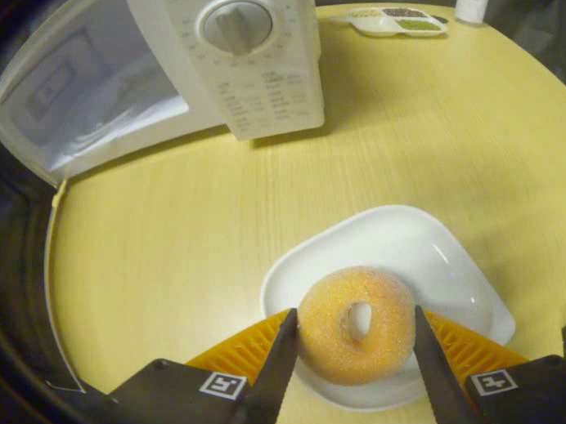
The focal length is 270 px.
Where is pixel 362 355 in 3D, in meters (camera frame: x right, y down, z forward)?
(0.034, 0.082, 0.108)

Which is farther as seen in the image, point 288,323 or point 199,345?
point 199,345

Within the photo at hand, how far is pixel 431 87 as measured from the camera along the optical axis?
22.2 cm

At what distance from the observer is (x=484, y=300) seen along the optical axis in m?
0.127

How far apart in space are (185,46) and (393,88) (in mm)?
214

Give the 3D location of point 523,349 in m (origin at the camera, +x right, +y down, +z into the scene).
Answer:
(0.162, 0.120, 0.102)

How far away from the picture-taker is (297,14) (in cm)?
11.3

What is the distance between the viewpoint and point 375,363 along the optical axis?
10.3 centimetres

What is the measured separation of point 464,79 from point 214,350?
366 millimetres

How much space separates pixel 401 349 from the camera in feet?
0.343

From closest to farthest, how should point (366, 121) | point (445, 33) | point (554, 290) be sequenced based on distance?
1. point (554, 290)
2. point (366, 121)
3. point (445, 33)

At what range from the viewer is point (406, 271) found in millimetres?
156

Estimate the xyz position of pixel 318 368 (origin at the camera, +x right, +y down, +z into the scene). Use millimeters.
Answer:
(12, 93, 113)

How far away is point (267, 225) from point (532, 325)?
22.8 centimetres

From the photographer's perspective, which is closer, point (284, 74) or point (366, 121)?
point (284, 74)

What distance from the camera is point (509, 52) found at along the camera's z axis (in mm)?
223

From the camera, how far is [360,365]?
0.104m

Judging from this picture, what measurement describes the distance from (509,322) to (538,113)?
26.7 cm

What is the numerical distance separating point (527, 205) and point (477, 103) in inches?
5.55

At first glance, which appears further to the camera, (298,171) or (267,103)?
(298,171)

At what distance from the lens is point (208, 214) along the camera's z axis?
0.225 meters

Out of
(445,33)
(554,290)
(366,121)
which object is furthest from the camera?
(445,33)

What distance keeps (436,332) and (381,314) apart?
0.100ft
